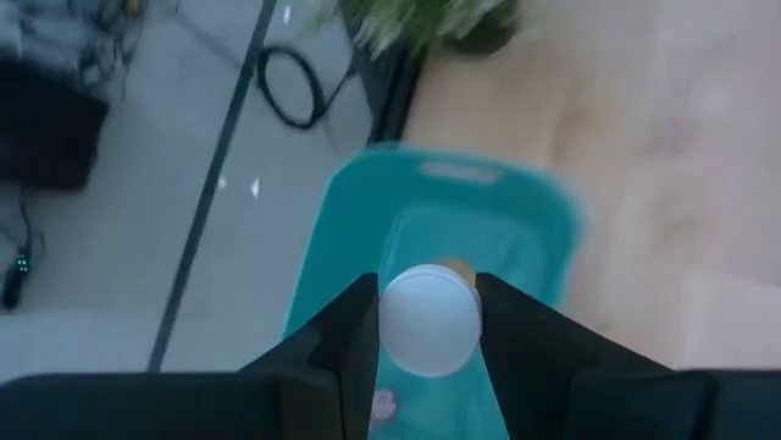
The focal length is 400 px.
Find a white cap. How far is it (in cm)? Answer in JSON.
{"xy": [426, 320], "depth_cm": 9.3}
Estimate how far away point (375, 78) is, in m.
0.314
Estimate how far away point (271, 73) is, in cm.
143.6
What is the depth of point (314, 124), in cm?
136.8
